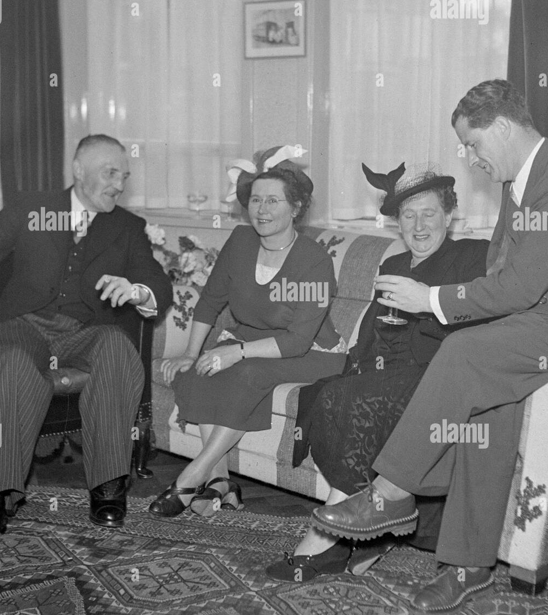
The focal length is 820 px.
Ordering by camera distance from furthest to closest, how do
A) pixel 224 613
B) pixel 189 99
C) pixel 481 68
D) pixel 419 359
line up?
pixel 189 99 → pixel 481 68 → pixel 419 359 → pixel 224 613

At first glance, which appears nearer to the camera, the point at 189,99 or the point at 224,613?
the point at 224,613

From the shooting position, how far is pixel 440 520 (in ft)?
8.07

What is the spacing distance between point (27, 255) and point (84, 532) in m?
1.08

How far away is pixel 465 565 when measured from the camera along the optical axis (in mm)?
2238

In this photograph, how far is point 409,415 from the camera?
7.23 feet

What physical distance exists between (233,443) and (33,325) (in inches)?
34.9

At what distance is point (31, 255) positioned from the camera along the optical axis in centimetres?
314

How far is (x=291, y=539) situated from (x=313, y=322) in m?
0.75

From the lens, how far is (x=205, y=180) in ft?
15.5

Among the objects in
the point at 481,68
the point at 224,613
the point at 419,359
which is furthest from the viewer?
the point at 481,68

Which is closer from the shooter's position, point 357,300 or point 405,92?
point 357,300

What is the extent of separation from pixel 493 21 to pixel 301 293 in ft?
5.74

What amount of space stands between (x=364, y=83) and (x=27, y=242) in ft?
6.30

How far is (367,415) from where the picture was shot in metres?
2.49

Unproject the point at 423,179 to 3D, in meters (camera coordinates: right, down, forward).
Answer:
(0.50, -0.43, 2.76)

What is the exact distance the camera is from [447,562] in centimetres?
223

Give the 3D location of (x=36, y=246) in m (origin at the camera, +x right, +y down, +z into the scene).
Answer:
(-0.90, -0.23, 3.15)

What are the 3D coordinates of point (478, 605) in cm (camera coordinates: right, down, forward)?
(56, 81, 223)

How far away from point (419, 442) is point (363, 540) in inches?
17.7

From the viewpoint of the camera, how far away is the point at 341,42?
13.8ft

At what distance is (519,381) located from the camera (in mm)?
2209

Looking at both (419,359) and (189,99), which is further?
(189,99)
